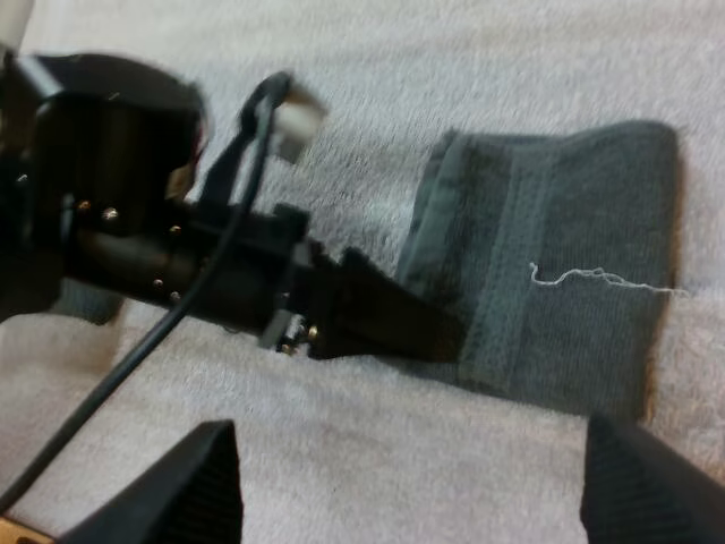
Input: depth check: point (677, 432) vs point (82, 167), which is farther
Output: point (677, 432)
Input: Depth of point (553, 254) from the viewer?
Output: 37.1 cm
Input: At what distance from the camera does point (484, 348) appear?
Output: 37.8 cm
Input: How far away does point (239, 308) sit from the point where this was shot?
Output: 31.7 cm
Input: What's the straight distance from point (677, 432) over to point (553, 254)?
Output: 10.7 cm
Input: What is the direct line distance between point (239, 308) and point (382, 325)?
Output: 7.0 cm
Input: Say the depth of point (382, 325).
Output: 33.9 cm
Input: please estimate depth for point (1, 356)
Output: 59.2 cm
